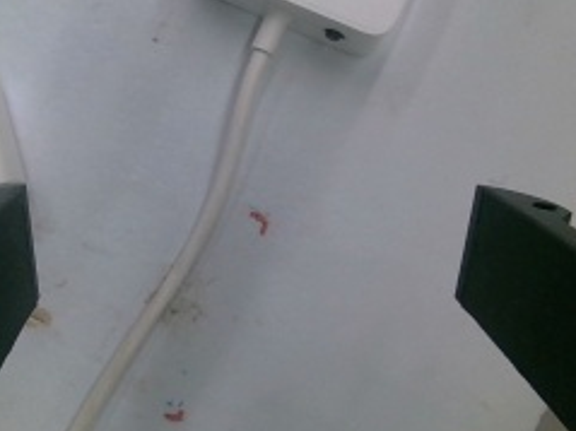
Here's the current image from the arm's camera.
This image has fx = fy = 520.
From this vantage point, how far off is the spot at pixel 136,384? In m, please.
About 0.230 metres
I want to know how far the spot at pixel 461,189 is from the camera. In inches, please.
About 9.3 inches
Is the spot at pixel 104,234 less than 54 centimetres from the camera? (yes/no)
Yes
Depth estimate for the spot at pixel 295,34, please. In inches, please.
About 9.0 inches
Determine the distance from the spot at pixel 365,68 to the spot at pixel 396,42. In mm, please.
About 17 millimetres
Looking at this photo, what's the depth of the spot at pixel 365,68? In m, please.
About 0.231 metres
